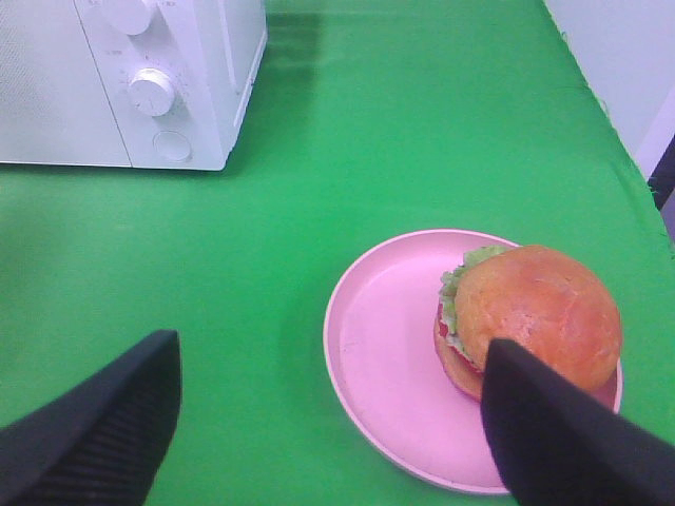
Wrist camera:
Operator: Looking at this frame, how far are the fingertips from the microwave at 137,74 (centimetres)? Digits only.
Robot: 40.7
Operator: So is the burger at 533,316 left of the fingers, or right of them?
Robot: right
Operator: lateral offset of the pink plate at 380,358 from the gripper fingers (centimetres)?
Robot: 3.6 right
